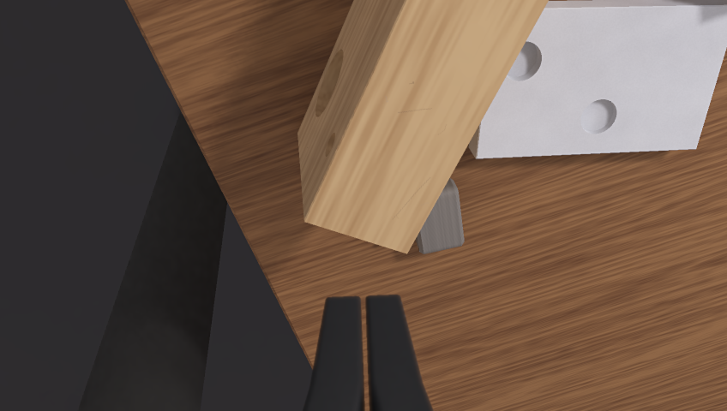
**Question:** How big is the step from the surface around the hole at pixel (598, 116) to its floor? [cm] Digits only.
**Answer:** 0.4

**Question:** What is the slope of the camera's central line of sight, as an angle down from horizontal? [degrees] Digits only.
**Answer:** 59

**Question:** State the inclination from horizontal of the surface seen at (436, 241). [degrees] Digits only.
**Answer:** 0

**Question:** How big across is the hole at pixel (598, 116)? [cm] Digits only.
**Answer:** 2.0

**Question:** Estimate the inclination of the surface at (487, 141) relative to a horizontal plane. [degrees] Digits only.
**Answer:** 0

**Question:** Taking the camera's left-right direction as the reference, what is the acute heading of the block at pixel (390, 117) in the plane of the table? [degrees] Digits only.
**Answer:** 66

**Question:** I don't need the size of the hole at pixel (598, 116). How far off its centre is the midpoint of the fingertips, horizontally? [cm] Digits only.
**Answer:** 16.4

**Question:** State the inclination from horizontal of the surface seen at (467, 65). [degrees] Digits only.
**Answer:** 0

